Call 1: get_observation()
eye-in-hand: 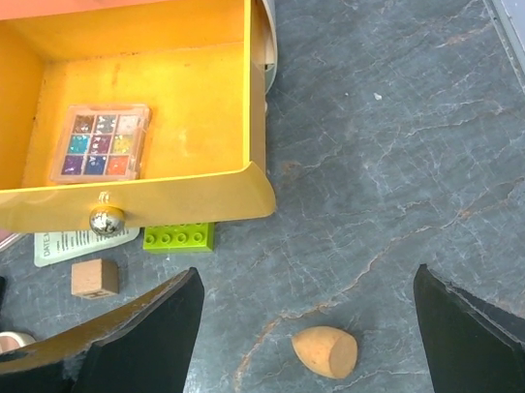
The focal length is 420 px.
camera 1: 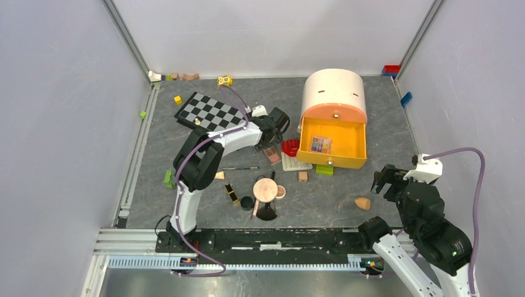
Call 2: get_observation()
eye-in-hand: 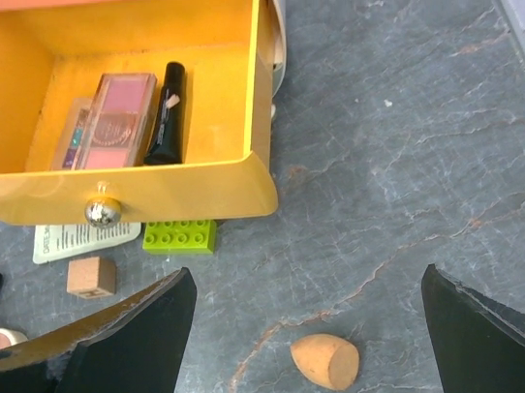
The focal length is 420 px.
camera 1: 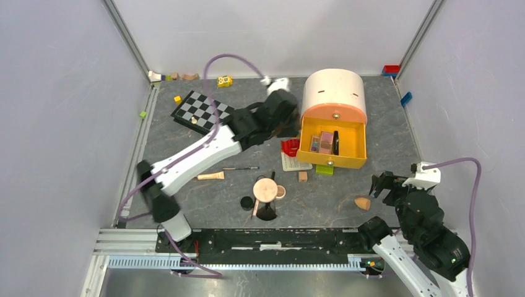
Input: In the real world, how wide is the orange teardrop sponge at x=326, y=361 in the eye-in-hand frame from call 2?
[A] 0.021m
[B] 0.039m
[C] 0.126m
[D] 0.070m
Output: B
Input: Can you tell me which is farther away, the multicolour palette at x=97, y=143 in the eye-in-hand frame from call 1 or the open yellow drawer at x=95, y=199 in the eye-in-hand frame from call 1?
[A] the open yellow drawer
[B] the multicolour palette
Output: B
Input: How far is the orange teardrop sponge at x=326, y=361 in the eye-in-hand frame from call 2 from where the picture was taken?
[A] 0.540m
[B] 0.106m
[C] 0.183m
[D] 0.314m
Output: D
